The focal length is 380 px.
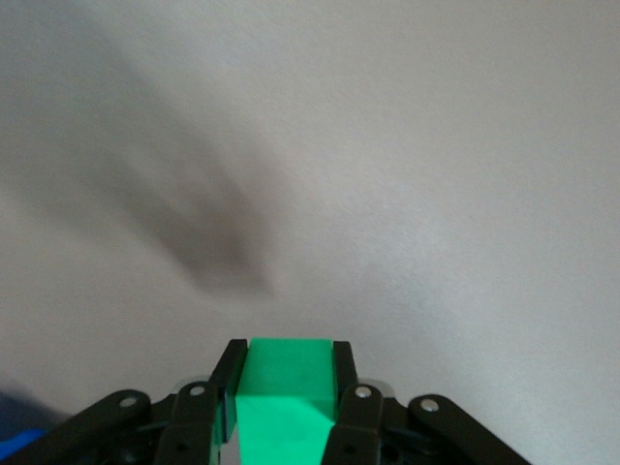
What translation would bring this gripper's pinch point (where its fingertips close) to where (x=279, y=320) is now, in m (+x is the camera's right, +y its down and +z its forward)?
(-0.012, -0.008, 0.082)

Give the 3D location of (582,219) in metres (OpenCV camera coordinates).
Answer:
(0.179, -0.011, 0.247)

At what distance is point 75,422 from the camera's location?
0.10 meters

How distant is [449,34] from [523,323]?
0.654 ft

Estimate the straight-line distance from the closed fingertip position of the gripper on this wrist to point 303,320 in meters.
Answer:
0.08

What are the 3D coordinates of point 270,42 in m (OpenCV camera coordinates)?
(-0.022, -0.101, 0.193)

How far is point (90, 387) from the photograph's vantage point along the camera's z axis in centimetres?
24.3

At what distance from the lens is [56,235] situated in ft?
0.70

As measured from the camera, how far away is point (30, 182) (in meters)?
0.20

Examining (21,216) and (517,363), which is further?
(517,363)

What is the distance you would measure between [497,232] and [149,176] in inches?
8.50

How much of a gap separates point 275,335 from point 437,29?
206 millimetres

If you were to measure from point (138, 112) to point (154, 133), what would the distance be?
13 mm

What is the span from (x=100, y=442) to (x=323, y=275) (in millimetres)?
159

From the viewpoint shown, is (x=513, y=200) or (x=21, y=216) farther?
(x=513, y=200)

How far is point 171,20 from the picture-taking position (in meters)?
0.18

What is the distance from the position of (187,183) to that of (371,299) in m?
0.14

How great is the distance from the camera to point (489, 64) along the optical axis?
8.26 inches

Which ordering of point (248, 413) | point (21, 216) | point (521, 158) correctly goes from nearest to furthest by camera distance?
1. point (248, 413)
2. point (21, 216)
3. point (521, 158)

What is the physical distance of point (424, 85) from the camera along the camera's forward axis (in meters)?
0.21

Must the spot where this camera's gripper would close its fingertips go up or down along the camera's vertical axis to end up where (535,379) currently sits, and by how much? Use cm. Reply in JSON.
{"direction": "down", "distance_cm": 4.7}

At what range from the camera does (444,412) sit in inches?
4.15

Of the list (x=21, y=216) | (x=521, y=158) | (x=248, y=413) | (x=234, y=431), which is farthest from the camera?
(x=234, y=431)

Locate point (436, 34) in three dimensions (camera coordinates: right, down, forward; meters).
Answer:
(0.067, -0.109, 0.202)

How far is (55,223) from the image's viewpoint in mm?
211

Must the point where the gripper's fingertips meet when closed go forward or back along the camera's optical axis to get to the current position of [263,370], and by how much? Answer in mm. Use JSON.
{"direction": "back", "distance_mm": 29}
